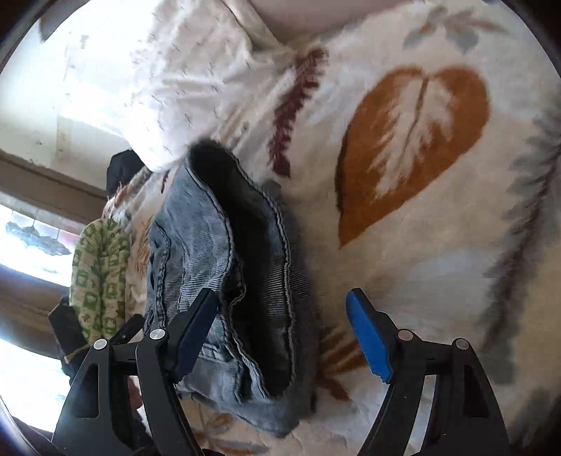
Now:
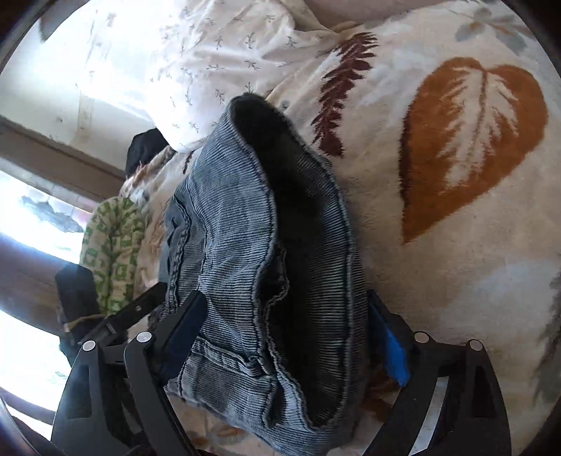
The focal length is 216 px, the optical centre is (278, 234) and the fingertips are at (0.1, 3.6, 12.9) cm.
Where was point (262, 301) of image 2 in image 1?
[227, 302]
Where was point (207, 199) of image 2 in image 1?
[180, 225]
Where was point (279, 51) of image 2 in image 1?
[238, 75]
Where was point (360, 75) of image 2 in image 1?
[309, 95]
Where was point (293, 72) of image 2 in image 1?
[253, 92]
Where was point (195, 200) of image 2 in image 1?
[171, 226]
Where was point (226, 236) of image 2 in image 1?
[198, 254]
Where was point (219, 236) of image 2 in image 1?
[193, 254]
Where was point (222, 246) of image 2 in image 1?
[196, 262]
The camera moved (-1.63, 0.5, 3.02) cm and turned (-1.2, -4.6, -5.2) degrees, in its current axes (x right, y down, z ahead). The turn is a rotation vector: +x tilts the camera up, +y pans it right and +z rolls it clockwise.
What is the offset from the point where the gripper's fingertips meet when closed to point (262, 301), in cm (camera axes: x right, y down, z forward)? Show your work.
In image 1: (227, 302)
Lens distortion: too large to triangulate
Estimated depth ~ 9.1 cm
Right of the camera = (x - centre x) * depth / focal length = (262 - 278) * 9.1 / 216 = -0.7 cm
Down from the camera = (y - centre y) * depth / focal length = (301 - 234) * 9.1 / 216 = 2.8 cm
From the fingertips = (right, down, depth) - fingertips = (-0.7, 2.8, 9.1) - (0.1, 3.6, 12.9) = (-0.8, -0.8, -3.8) cm
Between the fingers? maybe
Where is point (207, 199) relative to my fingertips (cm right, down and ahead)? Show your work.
In image 1: (180, 225)
Lens distortion: small
Corrected for the turn = (180, 225) rotated by (1.2, 4.6, 5.2) degrees = (201, 213)
Parallax in y = 213 - 199 = 14 px
Pixels from centre = 213 - 234 = -21 px
Depth = (focal length * move down - pixels from centre * move ahead) / parallax = (216 * 0.5 - (-21) * 3.02) / 14 = (108 - (-63.42)) / 14 = 171.42 / 14 = 12.2 cm
Right of the camera ~ -4.2 cm
Down from the camera ~ -2.1 cm
From the fingertips = (right, down, depth) - fingertips = (-4.2, -2.1, 12.2) - (0.1, 3.6, 12.9) = (-4.3, -5.7, -0.7) cm
Between the fingers? no
